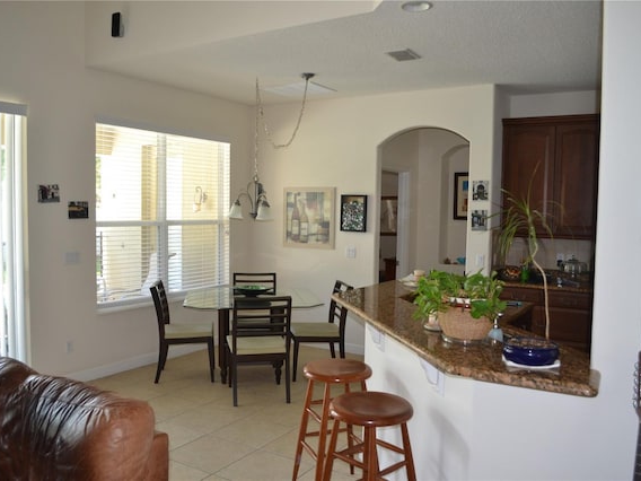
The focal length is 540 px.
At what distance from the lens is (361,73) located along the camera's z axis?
473 cm

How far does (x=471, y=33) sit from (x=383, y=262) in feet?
14.7

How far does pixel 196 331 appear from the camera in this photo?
4.89m

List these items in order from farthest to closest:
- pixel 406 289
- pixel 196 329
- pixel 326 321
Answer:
1. pixel 326 321
2. pixel 196 329
3. pixel 406 289

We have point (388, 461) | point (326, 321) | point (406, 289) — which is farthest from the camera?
point (326, 321)

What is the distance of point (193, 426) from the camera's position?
3914mm

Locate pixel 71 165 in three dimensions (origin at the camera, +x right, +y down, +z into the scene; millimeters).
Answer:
(-2147, -648, 4652)

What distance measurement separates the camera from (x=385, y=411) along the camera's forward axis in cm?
226

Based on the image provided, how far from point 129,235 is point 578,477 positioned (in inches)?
174

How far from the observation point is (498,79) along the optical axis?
484cm

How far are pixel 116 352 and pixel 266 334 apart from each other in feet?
5.49

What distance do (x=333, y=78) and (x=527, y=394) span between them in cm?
363

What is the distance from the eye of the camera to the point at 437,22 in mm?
3378

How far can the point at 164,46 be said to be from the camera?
4232 mm

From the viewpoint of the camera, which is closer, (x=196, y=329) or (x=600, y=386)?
(x=600, y=386)

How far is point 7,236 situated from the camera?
4.22m

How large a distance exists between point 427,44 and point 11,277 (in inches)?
143

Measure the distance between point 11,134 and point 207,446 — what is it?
283 cm

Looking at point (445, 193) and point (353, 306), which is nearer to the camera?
point (353, 306)

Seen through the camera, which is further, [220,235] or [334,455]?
[220,235]

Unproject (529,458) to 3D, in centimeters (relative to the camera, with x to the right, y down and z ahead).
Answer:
(78, 81, 202)

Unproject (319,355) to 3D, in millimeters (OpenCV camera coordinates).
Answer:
(-6, 1248, 5883)

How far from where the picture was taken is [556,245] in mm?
5583
